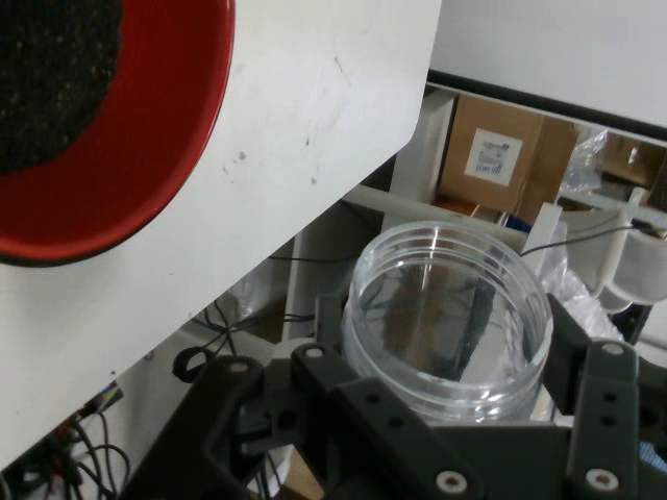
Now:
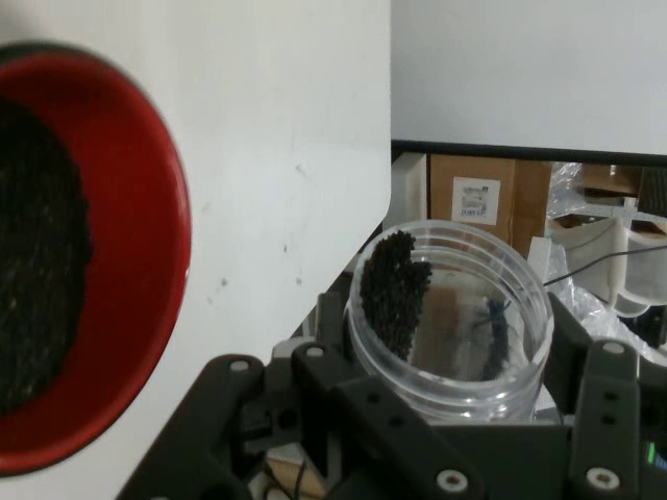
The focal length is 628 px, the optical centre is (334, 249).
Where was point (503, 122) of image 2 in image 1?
[542, 78]
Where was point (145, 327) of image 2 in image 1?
[165, 158]
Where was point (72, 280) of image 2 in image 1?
[96, 86]
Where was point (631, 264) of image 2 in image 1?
[624, 258]
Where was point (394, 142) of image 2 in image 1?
[431, 72]
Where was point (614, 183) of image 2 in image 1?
[630, 171]
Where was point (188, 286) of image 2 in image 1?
[207, 146]
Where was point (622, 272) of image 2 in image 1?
[614, 264]
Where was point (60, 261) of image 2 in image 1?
[89, 56]
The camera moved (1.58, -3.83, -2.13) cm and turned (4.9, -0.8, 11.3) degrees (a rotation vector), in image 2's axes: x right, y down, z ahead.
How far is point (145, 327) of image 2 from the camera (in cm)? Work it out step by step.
Same point in image 1: (165, 158)
Lens distortion: small
Without the rotation = (165, 158) rotated by (-4.9, 0.8, -11.3) degrees = (166, 246)
Shift in y = 246 − 327 = -81 px
Pixels from centre = 246 − 249 = -3 px
Depth = (focal length × move down − pixels from centre × move ahead) ÷ shift = (628 × (-3.83) − (-3) × (-2.13)) ÷ (-81) = (-2405.24 − 6.39) ÷ (-81) = -2411.63 ÷ (-81) = 29.8 cm
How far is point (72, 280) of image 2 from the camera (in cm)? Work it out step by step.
Same point in image 1: (96, 86)
Lens distortion: small
Without the rotation = (96, 86) rotated by (-4.9, 0.8, -11.3) degrees = (88, 190)
Shift in y = 190 − 280 = -90 px
Pixels from centre = 190 − 249 = -59 px
Depth = (focal length × move down − pixels from centre × move ahead) ÷ shift = (628 × (-3.83) − (-59) × (-2.13)) ÷ (-90) = (-2405.24 − 125.67) ÷ (-90) = -2530.91 ÷ (-90) = 28.1 cm
